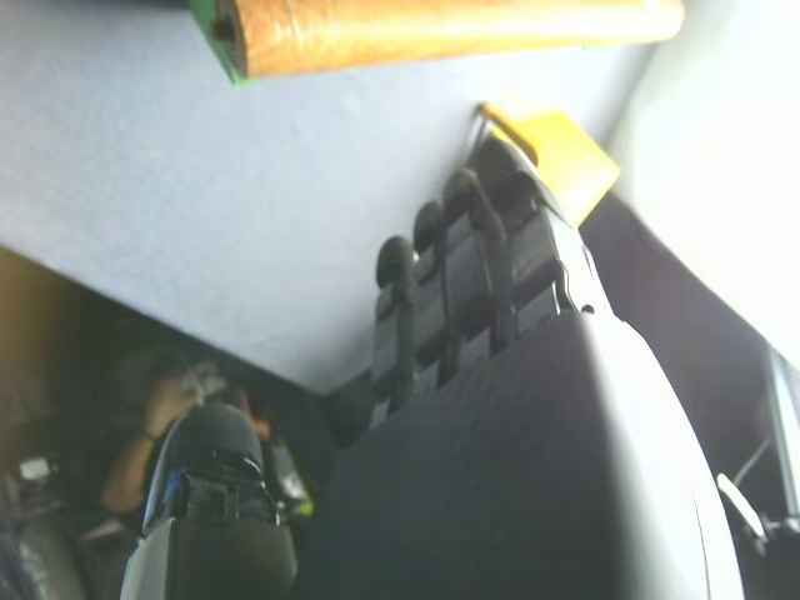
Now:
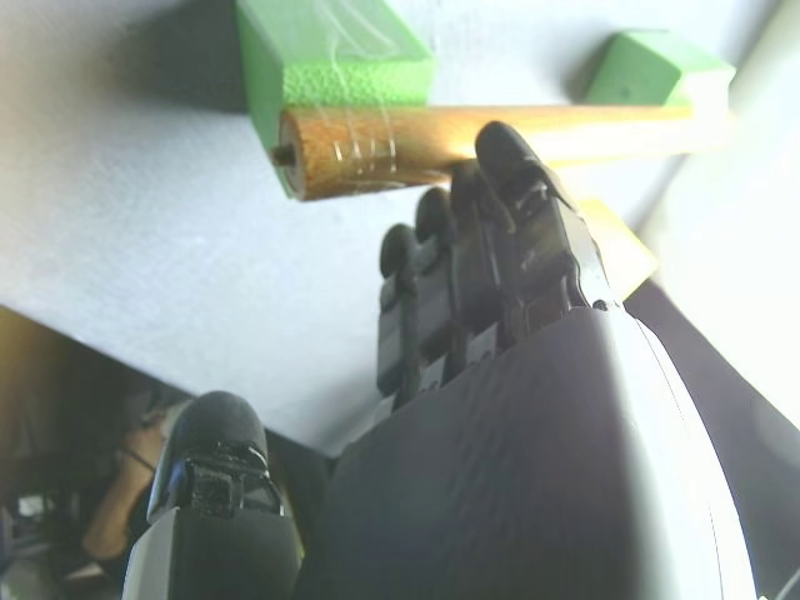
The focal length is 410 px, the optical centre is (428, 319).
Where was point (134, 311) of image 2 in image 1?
[101, 235]
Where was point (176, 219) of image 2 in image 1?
[130, 130]
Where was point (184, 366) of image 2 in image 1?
[161, 296]
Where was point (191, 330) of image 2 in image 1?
[163, 256]
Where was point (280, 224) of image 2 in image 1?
[238, 135]
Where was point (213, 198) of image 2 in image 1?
[164, 105]
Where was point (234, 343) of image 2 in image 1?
[208, 270]
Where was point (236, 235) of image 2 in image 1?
[194, 148]
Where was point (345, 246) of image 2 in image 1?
[308, 161]
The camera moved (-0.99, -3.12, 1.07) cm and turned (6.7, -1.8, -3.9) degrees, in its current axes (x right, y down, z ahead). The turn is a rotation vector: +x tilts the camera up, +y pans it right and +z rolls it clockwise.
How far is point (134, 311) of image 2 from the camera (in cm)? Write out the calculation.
Same point in image 1: (101, 235)
Lens distortion: small
Without the rotation = (101, 235) rotated by (-6.7, 1.8, 3.9) degrees = (132, 265)
Disparity in y = 265 - 311 = -46 px
Pixels from centre = 265 - 319 = -54 px
Depth = (focal length * move down - pixels from centre * move ahead) / disparity = (410 * (-3.12) - (-54) * 1.07) / (-46) = (-1279.2 - (-57.78)) / (-46) = -1221.42 / (-46) = 26.6 cm
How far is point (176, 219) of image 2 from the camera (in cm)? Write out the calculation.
Same point in image 1: (130, 130)
Lens distortion: small
Without the rotation = (130, 130) rotated by (-6.7, 1.8, 3.9) degrees = (173, 171)
Disparity in y = 171 - 219 = -48 px
Pixels from centre = 171 - 319 = -148 px
Depth = (focal length * move down - pixels from centre * move ahead) / disparity = (410 * (-3.12) - (-148) * 1.07) / (-48) = (-1279.2 - (-158.36)) / (-48) = -1120.84 / (-48) = 23.4 cm
